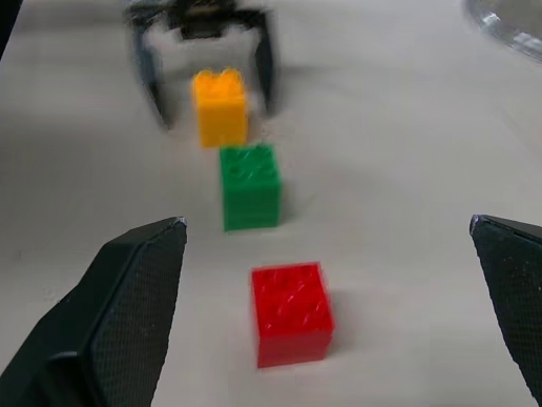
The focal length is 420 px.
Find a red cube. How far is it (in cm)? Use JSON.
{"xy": [291, 303], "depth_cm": 16.5}
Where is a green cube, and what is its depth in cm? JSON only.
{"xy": [249, 169], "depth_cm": 21.1}
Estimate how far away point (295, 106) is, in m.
0.30
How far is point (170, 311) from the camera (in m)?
0.09
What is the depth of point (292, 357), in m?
0.17
